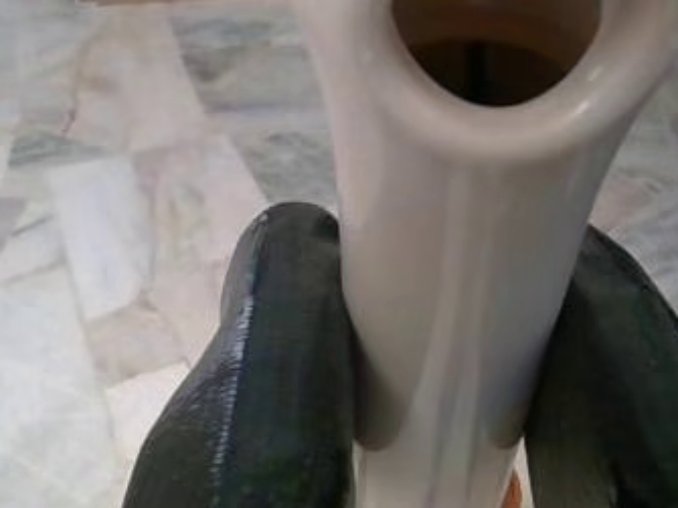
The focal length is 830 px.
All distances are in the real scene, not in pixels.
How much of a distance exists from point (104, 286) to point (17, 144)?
15.16 inches

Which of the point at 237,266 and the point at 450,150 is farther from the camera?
the point at 237,266

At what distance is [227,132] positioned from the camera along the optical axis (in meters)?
1.383

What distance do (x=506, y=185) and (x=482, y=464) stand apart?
0.042 metres

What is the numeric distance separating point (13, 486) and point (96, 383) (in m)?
0.147

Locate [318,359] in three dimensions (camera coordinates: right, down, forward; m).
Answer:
(-0.002, 0.009, 0.072)

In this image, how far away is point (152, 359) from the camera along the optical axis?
3.395 feet

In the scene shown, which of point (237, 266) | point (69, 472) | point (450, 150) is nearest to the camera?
point (450, 150)

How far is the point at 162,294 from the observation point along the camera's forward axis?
111.5 cm

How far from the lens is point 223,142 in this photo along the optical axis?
53.49 inches

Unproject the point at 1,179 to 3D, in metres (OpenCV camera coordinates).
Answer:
(-0.521, -0.117, 1.294)

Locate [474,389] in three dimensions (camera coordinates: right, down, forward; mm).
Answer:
(13, 13, 78)

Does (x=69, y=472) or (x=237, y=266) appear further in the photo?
(x=69, y=472)

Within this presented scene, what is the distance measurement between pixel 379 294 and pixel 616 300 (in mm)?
23

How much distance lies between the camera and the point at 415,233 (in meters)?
0.064

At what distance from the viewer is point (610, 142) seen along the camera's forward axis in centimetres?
6.2

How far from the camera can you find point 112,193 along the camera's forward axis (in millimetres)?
1268

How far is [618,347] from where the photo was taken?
71 millimetres

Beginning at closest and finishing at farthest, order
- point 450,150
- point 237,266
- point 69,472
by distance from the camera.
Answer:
point 450,150 → point 237,266 → point 69,472

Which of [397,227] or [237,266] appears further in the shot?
[237,266]

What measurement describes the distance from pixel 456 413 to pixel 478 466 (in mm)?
13

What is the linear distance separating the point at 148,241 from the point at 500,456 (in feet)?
3.720

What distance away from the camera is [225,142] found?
135.9 centimetres
